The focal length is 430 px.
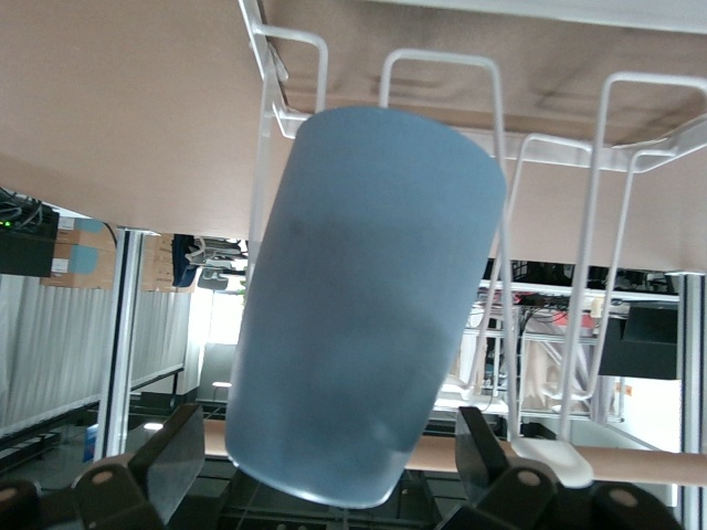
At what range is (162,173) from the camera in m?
0.414

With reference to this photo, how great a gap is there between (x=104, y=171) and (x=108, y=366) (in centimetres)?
52.1

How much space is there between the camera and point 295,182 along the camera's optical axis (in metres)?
0.129

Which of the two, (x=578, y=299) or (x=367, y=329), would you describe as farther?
(x=578, y=299)

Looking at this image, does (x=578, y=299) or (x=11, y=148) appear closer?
(x=578, y=299)

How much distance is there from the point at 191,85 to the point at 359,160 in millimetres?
159

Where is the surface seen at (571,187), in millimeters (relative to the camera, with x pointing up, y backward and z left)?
(70, -361, -182)

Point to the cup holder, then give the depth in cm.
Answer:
[497, 145], 20.0 cm

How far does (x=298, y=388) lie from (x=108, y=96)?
22.9 cm

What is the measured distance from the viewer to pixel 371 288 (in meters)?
0.117

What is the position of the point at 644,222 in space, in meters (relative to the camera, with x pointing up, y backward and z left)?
(0.052, -0.464, -0.315)

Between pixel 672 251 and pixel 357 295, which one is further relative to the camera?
pixel 672 251

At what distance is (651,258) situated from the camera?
71.3 centimetres

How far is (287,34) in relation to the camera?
0.157 metres

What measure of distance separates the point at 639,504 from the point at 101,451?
93.5 cm

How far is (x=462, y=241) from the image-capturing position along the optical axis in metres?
0.124

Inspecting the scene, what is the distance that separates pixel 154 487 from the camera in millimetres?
114

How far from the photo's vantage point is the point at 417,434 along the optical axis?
0.432ft
